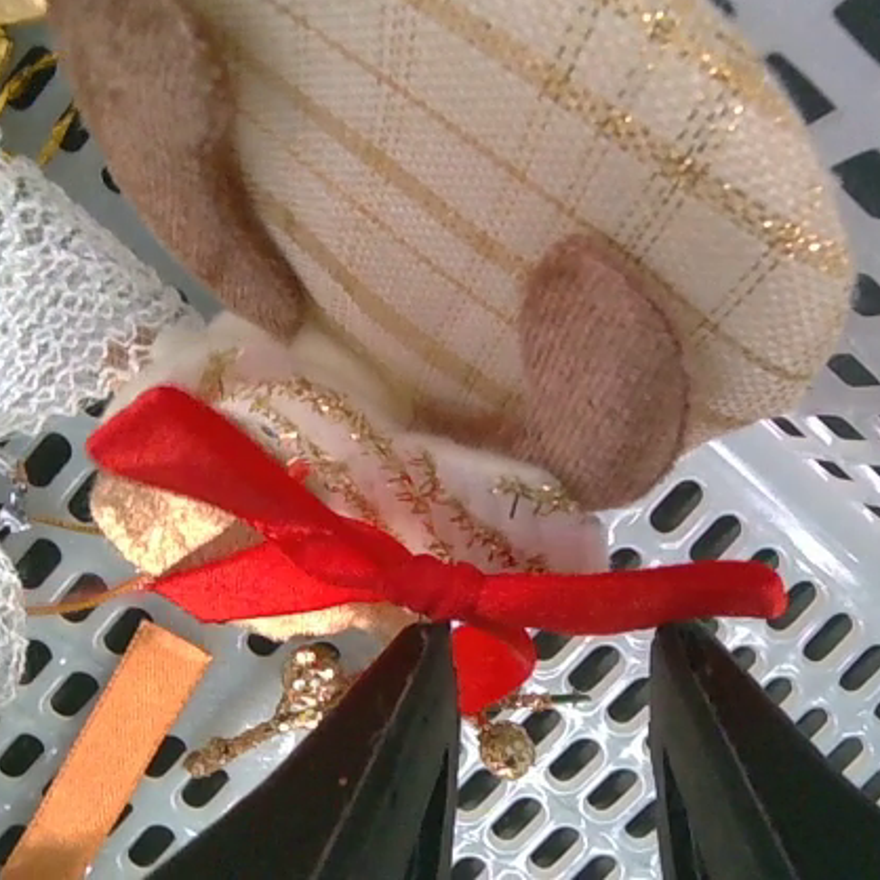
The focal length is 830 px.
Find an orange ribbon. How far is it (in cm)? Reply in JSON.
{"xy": [97, 754], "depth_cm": 14.2}
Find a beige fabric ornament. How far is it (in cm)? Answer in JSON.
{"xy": [478, 165], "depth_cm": 7.2}
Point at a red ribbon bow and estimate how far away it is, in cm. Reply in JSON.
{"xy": [392, 556], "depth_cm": 9.2}
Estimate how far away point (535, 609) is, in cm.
9.0
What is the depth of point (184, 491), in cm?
8.7
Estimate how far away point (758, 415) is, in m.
0.079
